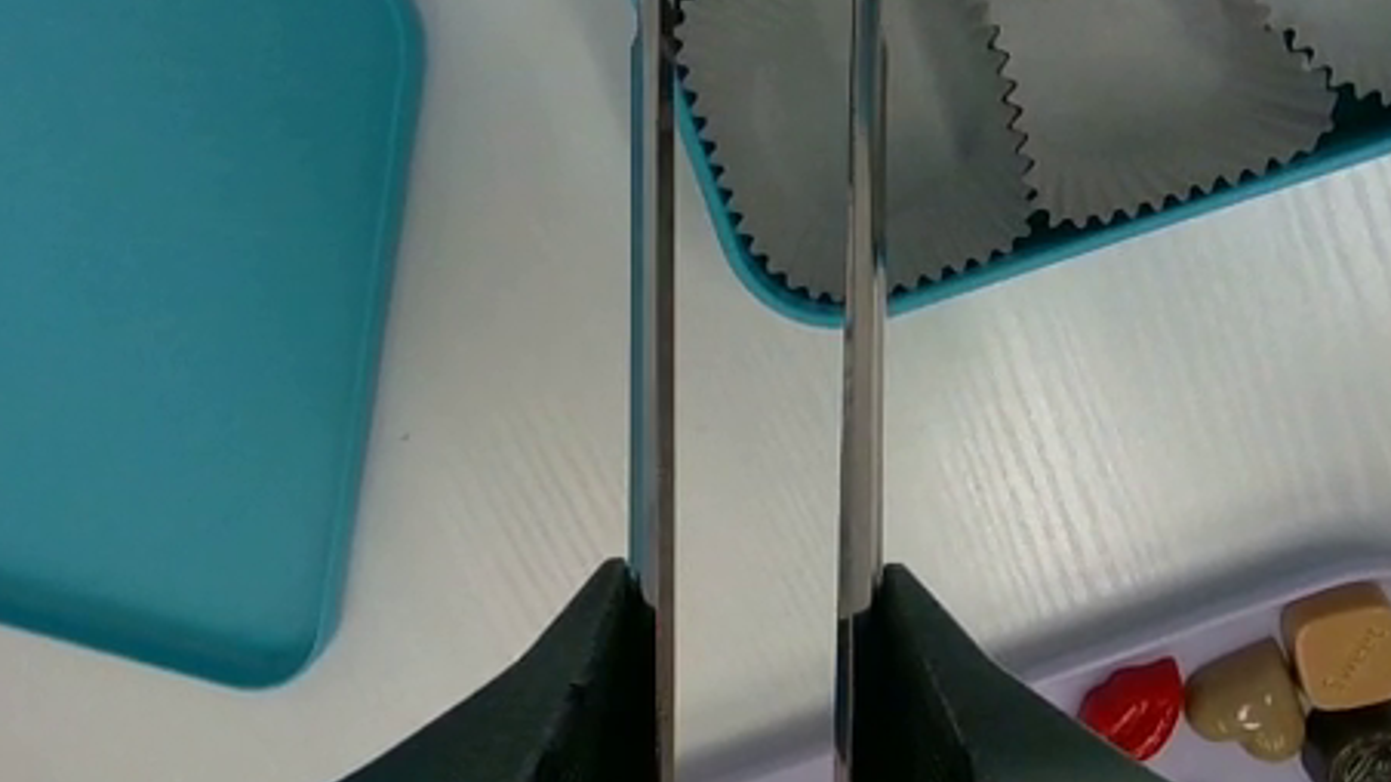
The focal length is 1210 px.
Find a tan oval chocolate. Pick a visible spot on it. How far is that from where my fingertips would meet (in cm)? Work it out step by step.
Where the fingertips would meet: at (754, 595), depth ≈ 14.9 cm
Tan oval chocolate: at (1343, 632), depth ≈ 27.3 cm
Forward = object depth - fingertip depth = 27.3 - 14.9 = 12.4 cm
Right of the fingertips ≈ 13.1 cm
Down from the fingertips ≈ 2.4 cm
Distance = √(forward² + right² + down²) = √(12.4² + 13.1² + 2.4²) = 18.2 cm
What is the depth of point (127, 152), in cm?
28.3
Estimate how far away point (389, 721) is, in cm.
32.1
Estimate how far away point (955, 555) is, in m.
0.292
